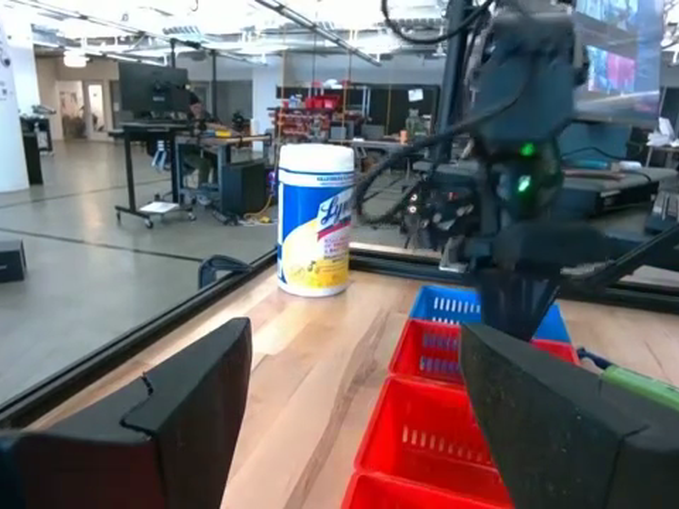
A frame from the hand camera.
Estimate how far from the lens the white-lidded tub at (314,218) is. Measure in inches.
23.5
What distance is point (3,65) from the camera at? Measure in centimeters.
363.0
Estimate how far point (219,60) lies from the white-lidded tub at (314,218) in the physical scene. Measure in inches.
186.6
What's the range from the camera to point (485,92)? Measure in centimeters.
30.6
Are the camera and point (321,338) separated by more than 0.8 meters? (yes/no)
no
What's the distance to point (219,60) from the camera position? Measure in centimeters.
472.5
